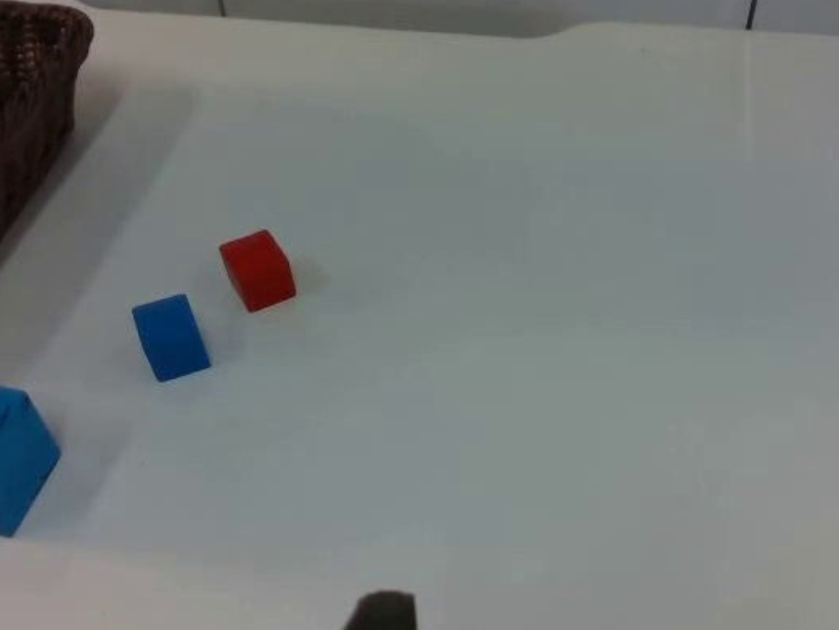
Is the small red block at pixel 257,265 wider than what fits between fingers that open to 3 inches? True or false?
false
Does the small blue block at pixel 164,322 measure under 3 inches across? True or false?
true
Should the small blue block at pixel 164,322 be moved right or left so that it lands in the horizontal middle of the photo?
right
